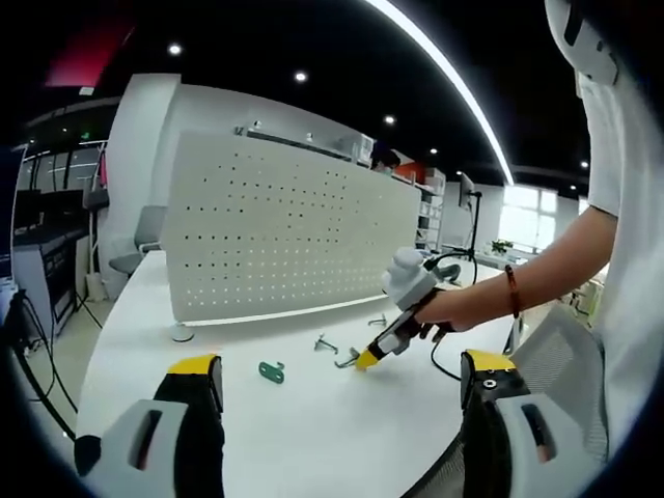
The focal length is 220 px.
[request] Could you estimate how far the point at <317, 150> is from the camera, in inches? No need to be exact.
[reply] ~103in
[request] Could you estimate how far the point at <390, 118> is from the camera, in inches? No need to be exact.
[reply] ~128in
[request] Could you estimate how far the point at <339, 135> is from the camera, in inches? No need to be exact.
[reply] ~130in
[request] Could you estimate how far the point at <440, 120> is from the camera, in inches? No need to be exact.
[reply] ~117in
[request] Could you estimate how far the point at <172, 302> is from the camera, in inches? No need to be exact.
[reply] ~13in
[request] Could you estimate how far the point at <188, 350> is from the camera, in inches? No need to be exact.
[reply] ~11in
